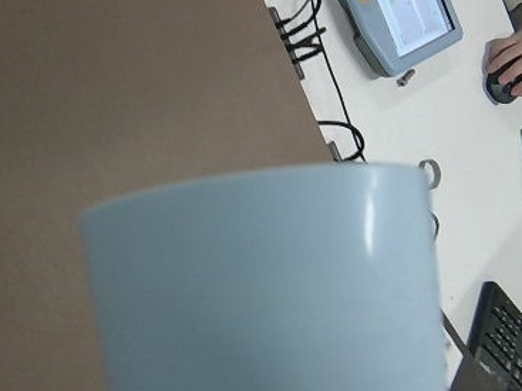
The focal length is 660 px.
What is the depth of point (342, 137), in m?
0.796
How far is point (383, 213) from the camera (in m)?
0.106
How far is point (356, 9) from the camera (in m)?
0.838
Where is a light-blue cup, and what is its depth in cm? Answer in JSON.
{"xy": [269, 320], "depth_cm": 9.7}
